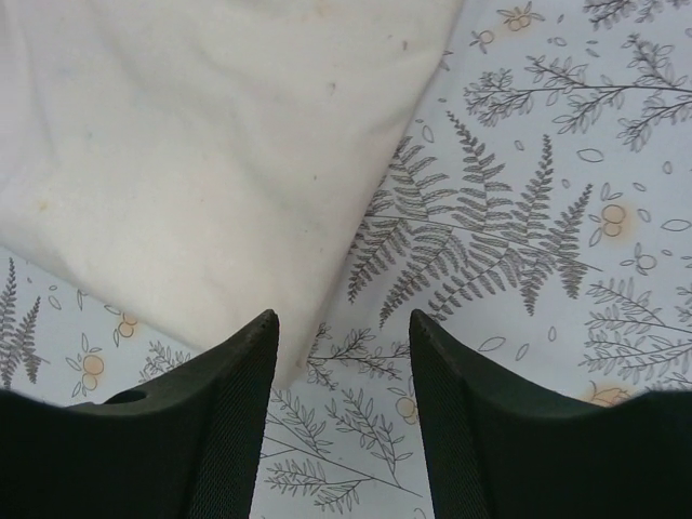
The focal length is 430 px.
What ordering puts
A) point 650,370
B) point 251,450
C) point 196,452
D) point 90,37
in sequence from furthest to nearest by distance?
point 90,37, point 650,370, point 251,450, point 196,452

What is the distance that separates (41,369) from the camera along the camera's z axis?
0.237 meters

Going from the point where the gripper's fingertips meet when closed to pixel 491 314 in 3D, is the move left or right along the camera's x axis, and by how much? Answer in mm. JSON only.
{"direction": "right", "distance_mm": 67}

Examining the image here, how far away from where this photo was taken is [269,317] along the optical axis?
134mm

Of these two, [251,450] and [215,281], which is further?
[215,281]

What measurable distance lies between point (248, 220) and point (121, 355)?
0.354ft

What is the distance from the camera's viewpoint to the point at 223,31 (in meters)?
0.201

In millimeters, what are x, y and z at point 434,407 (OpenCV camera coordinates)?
(22, 35, 104)

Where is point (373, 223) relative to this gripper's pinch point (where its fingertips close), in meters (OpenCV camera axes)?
(0.014, -0.038, 0.049)

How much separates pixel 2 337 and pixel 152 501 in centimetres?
24.8

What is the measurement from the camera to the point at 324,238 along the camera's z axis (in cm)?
19.2

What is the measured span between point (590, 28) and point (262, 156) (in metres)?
0.151

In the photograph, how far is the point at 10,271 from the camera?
23.8cm

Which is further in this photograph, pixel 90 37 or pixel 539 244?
pixel 90 37

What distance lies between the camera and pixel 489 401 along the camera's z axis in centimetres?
7.1

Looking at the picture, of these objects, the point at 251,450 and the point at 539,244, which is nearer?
the point at 251,450

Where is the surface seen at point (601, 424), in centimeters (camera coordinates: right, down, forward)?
(2.5, 1.6, 4.1)

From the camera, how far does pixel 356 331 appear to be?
0.664 feet

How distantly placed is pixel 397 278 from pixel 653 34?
147 mm

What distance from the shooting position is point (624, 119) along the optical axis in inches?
6.97

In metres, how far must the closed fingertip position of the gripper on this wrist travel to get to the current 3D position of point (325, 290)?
0.047

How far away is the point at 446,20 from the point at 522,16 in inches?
1.29

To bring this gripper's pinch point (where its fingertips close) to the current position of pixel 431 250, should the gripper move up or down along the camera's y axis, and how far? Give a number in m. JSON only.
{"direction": "up", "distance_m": 0.025}

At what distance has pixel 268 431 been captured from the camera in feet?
0.699

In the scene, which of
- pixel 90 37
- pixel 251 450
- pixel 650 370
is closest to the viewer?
pixel 251 450

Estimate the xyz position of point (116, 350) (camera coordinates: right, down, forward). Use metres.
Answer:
(-0.124, 0.047, 0.227)

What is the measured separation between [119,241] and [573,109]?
21.3cm
